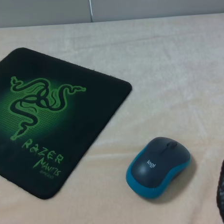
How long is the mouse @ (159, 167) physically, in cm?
9.0 cm.
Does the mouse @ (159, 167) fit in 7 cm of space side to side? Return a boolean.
true
